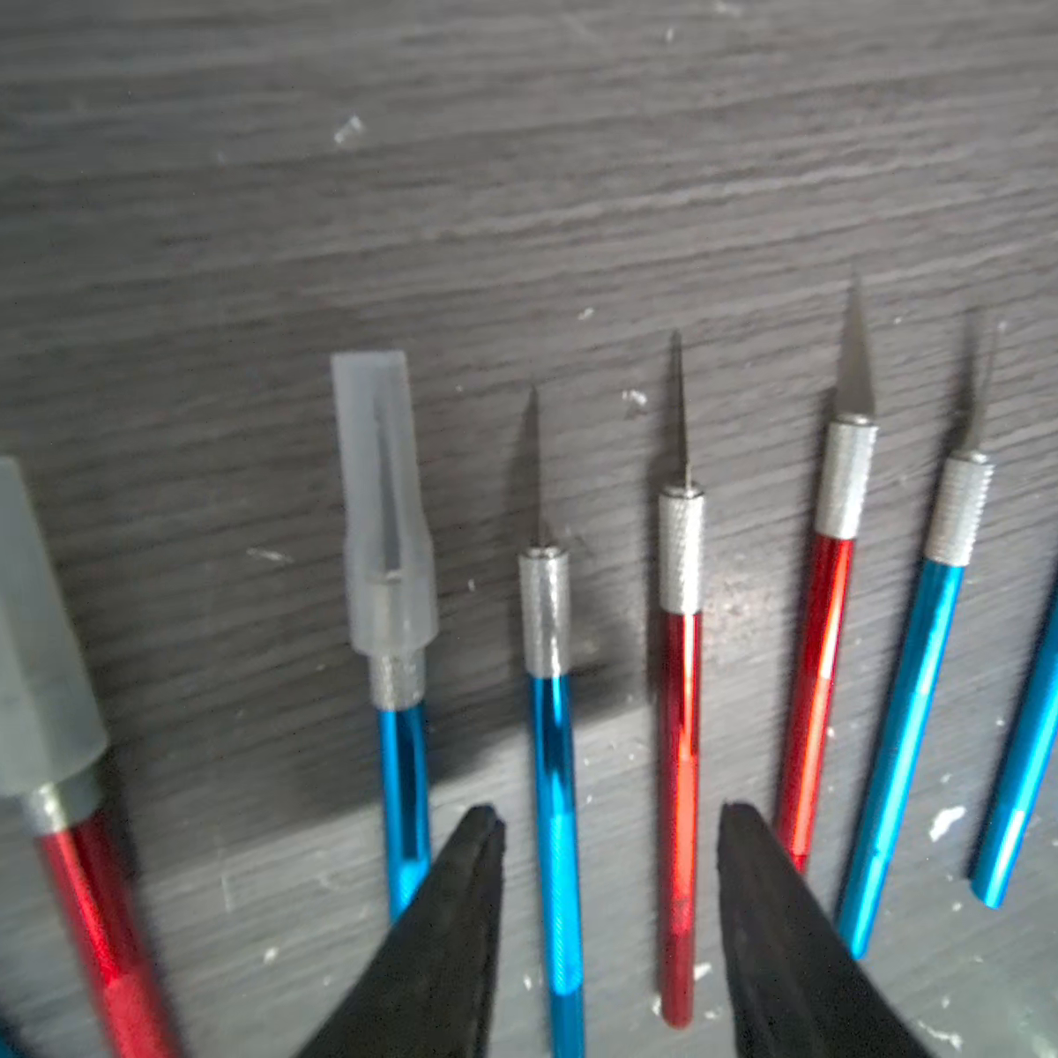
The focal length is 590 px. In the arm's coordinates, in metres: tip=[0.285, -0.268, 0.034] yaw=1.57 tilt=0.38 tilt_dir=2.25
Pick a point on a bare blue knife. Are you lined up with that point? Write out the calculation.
Bare blue knife: at (553, 780)
Going straight down, the gripper lands at: (580, 793)
Error right in the image ≈ -0.005 m
Error up in the image ≈ 0.004 m
Image right, in the arm's axes = (cos(yaw), sin(yaw)) = (cos(1.57), sin(1.57)) = (0.001, 1.000)
Image up, in the arm's axes = (-sin(yaw), cos(yaw)) = (-1.000, 0.001)
Move = error right × image right + error up × image up = -0.005 × (0.001, 1.000) + 0.004 × (-1.000, 0.001) = (-0.004, -0.005) m
Target = tip + move = (0.285, -0.268) + (-0.004, -0.005) = (0.281, -0.273) m
Distance to move = √((-0.004)² + (-0.005)²) = 0.006 m
Lined up (within 0.02 m)? 0.006 < 0.02, so yes
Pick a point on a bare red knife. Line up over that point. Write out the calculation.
Bare red knife: at (678, 780)
Going straight down, the gripper lands at: (580, 793)
Error right in the image ≈ 0.019 m
Error up in the image ≈ -0.002 m
Image right, in the arm's axes = (cos(yaw), sin(yaw)) = (cos(1.57), sin(1.57)) = (0.001, 1.000)
Image up, in the arm's axes = (-sin(yaw), cos(yaw)) = (-1.000, 0.001)
Move = error right × image right + error up × image up = 0.019 × (0.001, 1.000) + (-0.002) × (-1.000, 0.001) = (0.002, 0.019) m
Target = tip + move = (0.285, -0.268) + (0.002, 0.019) = (0.287, -0.249) m
Distance to move = √(0.002² + 0.019²) = 0.019 m
Lined up before the move (within 0.02 m)? 0.019 < 0.02, so yes
